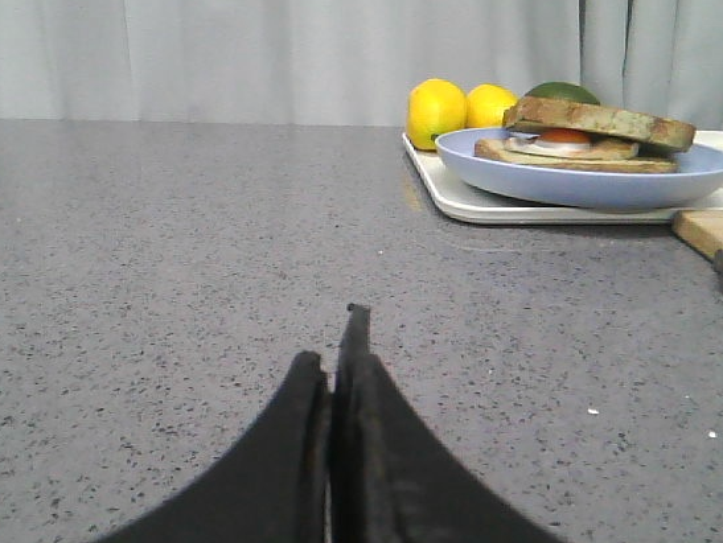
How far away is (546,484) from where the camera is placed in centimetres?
23.1

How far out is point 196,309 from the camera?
1.108 feet

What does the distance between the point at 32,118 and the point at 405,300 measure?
1.975ft

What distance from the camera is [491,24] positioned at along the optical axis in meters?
0.734

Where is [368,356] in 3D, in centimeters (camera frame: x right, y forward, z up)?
(0.1, 11.8, -1.5)

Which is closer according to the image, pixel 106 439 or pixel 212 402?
pixel 106 439

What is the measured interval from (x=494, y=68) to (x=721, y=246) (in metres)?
0.420

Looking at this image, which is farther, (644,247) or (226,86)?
(226,86)

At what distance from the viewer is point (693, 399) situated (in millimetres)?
279

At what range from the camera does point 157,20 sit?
706mm

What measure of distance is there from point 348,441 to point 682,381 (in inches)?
9.41

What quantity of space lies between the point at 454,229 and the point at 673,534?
274 millimetres

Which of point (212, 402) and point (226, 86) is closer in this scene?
point (212, 402)

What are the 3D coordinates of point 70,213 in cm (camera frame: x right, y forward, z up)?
(-21.1, 46.6, 4.2)

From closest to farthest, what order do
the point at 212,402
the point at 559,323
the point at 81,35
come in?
1. the point at 212,402
2. the point at 559,323
3. the point at 81,35

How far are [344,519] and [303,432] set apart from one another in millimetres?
14

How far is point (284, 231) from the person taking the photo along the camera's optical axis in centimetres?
44.4

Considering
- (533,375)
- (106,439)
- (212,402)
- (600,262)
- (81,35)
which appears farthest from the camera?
(81,35)

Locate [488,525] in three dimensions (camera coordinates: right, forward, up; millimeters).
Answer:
(13, 69, -26)

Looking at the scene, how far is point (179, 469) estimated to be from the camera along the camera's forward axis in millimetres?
230

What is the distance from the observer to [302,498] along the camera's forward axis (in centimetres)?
7.3

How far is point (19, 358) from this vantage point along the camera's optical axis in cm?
29.1

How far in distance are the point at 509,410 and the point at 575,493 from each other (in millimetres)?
46
